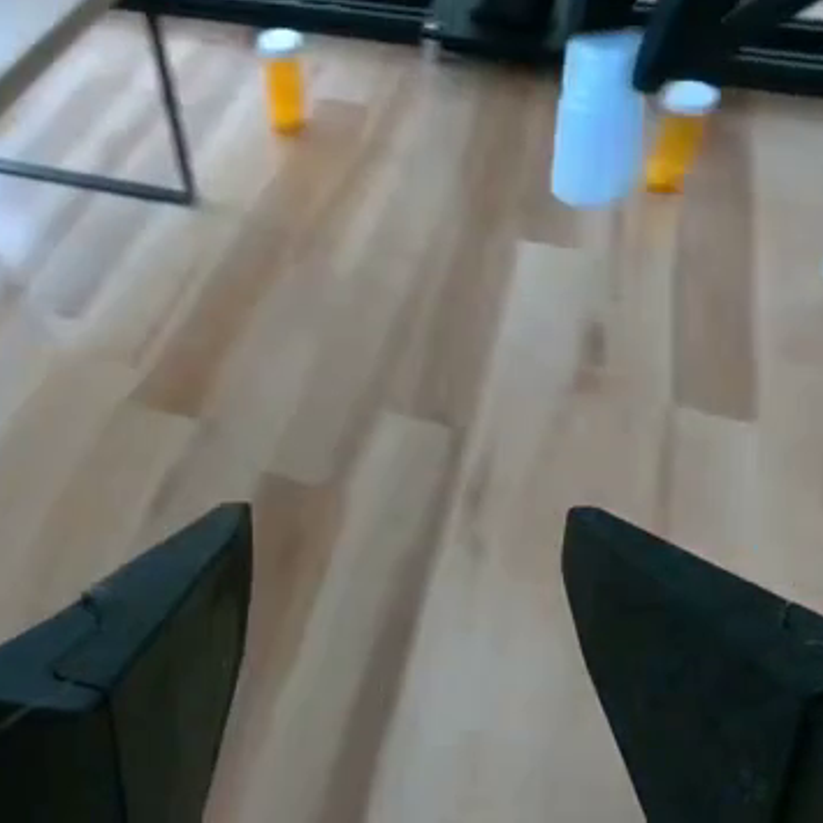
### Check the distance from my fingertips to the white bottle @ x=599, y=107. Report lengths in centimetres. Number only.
25.4

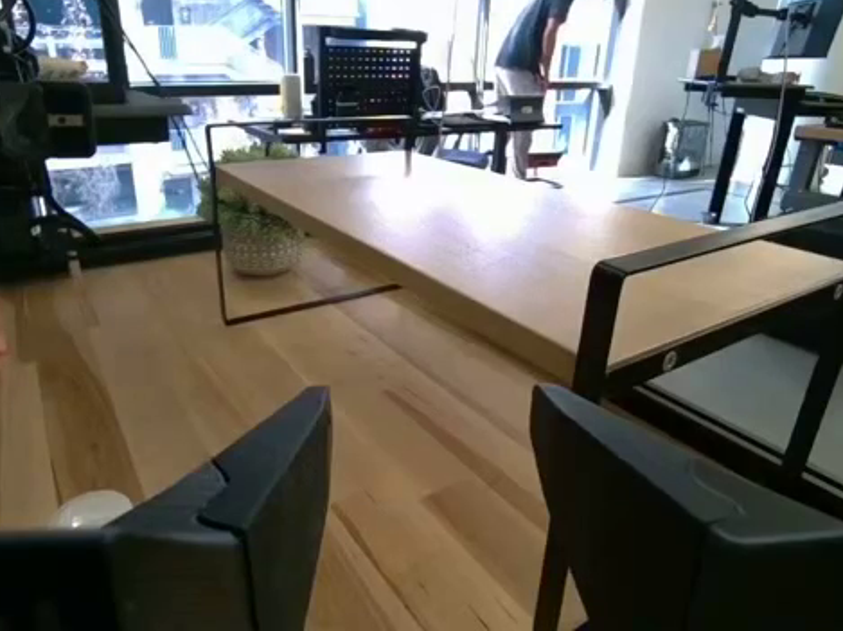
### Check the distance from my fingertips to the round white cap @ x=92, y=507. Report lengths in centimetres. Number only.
20.1

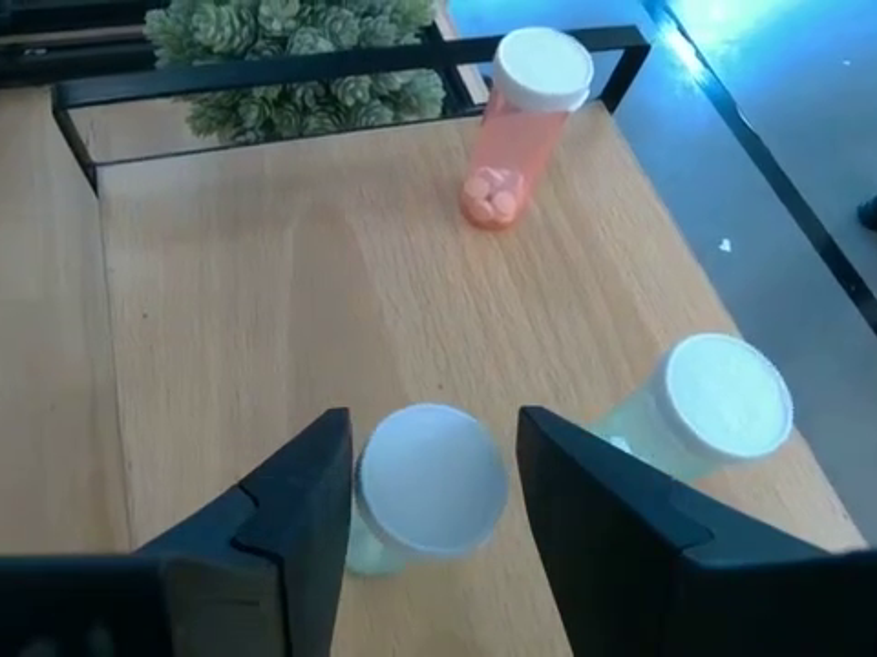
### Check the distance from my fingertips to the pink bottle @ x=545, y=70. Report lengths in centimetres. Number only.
10.6

